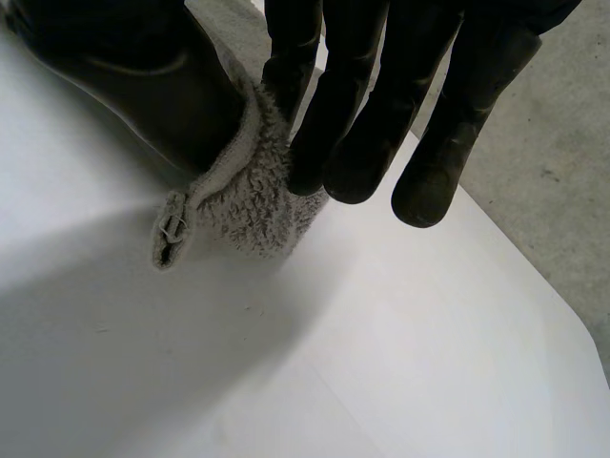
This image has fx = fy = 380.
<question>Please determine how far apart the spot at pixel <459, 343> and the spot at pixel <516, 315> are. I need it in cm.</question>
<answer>About 16.4 centimeters.</answer>
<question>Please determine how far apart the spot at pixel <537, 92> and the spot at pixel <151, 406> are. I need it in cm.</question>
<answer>About 63.5 centimeters.</answer>
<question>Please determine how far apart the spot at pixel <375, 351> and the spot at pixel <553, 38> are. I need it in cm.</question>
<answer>About 55.1 centimeters.</answer>
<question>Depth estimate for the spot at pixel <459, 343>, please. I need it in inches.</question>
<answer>About 11.4 inches.</answer>
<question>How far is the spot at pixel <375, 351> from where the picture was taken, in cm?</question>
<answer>Roughly 21.5 centimeters from the viewpoint.</answer>
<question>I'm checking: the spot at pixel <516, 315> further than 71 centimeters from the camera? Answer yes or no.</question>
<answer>no</answer>
